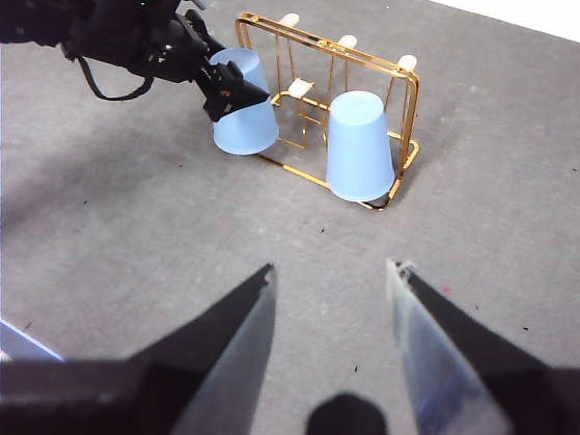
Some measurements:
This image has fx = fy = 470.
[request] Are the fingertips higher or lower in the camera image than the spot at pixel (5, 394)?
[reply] Higher
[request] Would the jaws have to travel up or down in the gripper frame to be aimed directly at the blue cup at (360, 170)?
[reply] Down
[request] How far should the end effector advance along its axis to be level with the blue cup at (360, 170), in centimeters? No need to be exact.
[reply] About 37 cm
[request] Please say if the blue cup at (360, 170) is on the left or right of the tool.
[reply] Right
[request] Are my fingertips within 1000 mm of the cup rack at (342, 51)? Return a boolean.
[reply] True
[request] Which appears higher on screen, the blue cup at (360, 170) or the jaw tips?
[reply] The blue cup at (360, 170)
